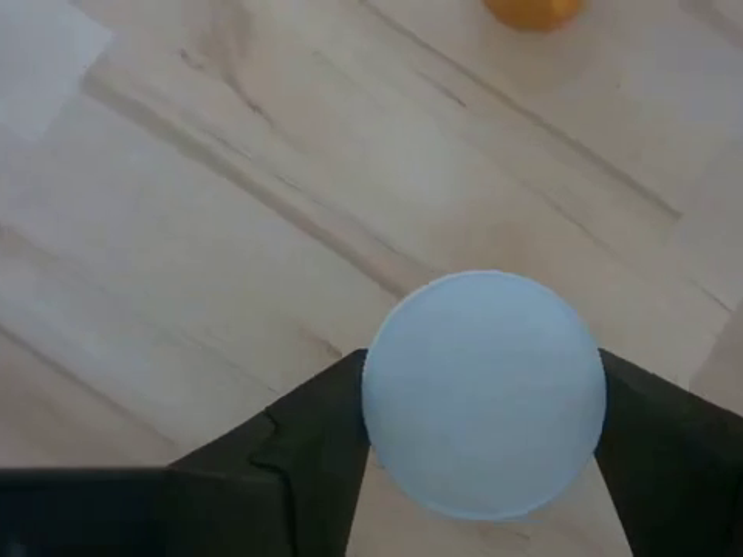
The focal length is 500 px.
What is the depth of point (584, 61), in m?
0.163
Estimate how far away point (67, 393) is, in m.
0.156
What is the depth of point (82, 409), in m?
0.155
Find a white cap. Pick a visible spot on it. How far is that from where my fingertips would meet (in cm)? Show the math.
Where the fingertips would meet: at (478, 367), depth ~ 10.9 cm
White cap: at (482, 370), depth ~ 8.9 cm
Ahead = object depth - fingertip depth = 8.9 - 10.9 = -2.0 cm
Right of the fingertips ~ -0.1 cm
Down from the fingertips ~ -0.3 cm
Straight-line distance = sqrt(ahead**2 + right**2 + down**2) = sqrt((-2.0)**2 + (-0.1)**2 + (-0.3)**2) = 2.0 cm
